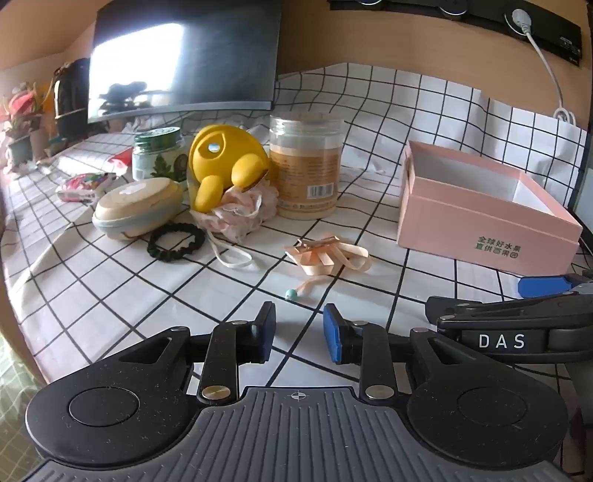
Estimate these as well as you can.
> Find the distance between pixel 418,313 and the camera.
The distance between the lens and pixel 418,313 is 17.6cm.
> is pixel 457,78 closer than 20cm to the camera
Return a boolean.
false
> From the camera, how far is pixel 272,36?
Pixel 272,36 lies at roughly 34.7cm from the camera.
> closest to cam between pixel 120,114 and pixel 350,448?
Between pixel 120,114 and pixel 350,448, the lens is nearest to pixel 350,448.
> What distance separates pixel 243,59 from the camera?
The camera sees pixel 243,59 at a depth of 38.5cm.
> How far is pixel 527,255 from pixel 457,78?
Pixel 457,78 lies at a distance from pixel 527,255 of about 33.6cm.
